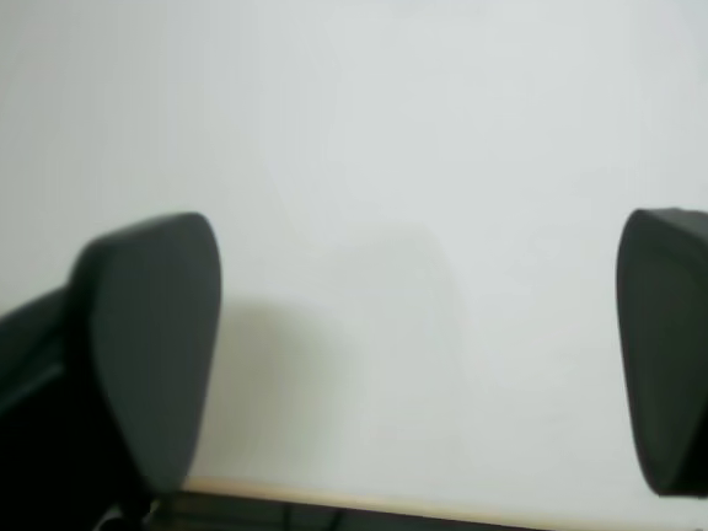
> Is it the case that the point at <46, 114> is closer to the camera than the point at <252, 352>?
no
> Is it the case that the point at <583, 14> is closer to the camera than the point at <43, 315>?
no
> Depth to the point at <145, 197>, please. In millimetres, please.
approx. 211 millimetres
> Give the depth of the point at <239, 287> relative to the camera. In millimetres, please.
approx. 199 millimetres
